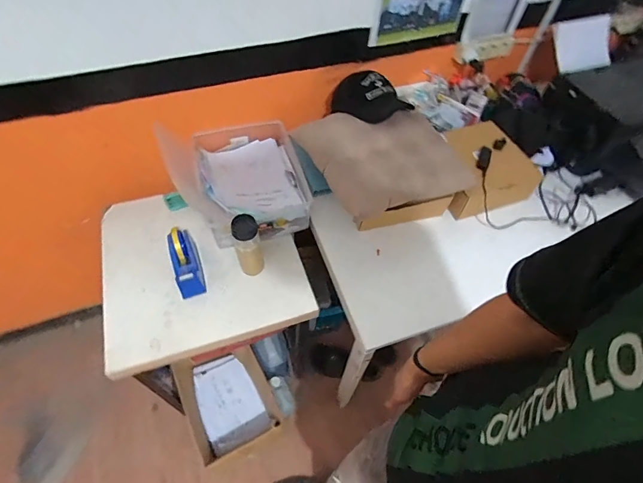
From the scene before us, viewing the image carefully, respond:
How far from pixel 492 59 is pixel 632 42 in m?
0.536

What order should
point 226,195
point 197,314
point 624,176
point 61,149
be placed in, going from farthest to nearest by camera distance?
1. point 61,149
2. point 624,176
3. point 226,195
4. point 197,314

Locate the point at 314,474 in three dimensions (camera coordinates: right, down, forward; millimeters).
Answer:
(-25, 838, 1348)

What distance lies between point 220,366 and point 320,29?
1.142 meters

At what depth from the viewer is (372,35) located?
3.426ft

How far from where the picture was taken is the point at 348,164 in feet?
2.976

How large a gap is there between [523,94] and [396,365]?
105.4 centimetres

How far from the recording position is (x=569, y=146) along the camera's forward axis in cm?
112.7

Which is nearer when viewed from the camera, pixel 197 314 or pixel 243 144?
pixel 197 314

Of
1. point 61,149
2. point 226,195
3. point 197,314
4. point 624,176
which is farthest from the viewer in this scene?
point 61,149

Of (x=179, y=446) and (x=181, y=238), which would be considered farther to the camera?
(x=179, y=446)

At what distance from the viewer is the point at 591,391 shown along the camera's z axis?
22.3 cm

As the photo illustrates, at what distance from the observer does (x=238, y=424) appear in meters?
1.289

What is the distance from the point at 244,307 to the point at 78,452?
0.922 metres

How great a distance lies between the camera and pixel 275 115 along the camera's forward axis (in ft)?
4.193

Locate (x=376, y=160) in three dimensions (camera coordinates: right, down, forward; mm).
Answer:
(137, -201, 926)

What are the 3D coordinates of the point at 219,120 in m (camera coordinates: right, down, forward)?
(-0.354, -0.420, 1.296)

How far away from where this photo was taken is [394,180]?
0.902 metres

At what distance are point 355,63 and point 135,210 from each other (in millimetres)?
759

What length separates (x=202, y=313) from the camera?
0.921 metres

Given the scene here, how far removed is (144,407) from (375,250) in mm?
1062

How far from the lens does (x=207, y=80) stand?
42.14 inches

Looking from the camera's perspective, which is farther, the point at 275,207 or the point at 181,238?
the point at 275,207
